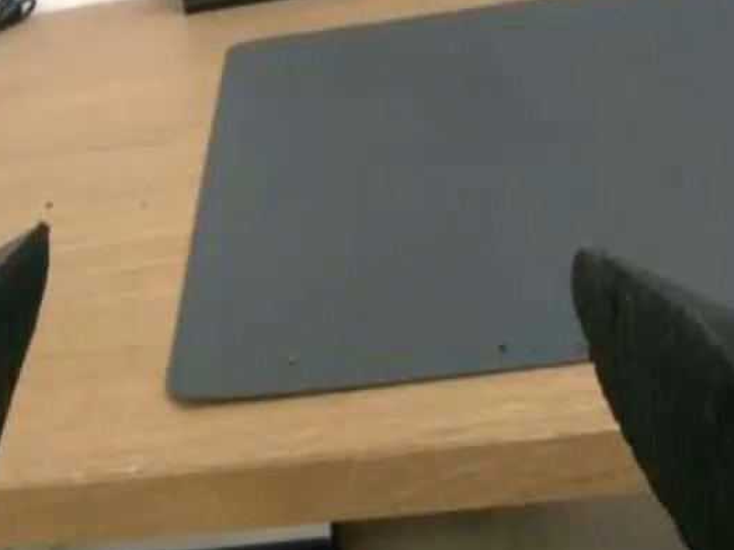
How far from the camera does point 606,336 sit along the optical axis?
0.12 metres

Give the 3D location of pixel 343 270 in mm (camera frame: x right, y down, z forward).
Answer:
(-11, -2, 299)

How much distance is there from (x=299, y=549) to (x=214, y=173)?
34.16 inches

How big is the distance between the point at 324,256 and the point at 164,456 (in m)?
0.11

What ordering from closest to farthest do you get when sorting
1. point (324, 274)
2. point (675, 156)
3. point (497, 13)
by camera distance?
point (324, 274), point (675, 156), point (497, 13)

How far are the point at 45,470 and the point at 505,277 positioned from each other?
0.611 ft

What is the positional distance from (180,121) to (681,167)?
29.9 cm

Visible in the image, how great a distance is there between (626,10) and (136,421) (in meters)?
0.45

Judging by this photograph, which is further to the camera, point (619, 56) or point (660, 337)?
point (619, 56)

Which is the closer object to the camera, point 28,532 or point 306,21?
point 28,532

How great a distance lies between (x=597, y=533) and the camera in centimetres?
122.1

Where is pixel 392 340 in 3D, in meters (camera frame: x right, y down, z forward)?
(0.009, 0.018, 0.263)

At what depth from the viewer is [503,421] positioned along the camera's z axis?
23.4cm

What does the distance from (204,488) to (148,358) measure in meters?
0.06

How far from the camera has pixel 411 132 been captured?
0.41 m

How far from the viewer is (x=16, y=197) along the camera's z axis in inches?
15.33

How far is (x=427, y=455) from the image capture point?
0.23 meters

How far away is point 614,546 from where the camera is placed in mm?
1203

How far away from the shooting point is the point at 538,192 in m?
0.34

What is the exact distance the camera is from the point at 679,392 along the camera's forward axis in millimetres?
105

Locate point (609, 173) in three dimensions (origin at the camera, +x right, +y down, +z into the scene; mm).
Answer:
(114, -37, 350)

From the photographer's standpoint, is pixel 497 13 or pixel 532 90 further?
pixel 497 13

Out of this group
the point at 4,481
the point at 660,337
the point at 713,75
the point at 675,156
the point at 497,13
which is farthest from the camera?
the point at 497,13
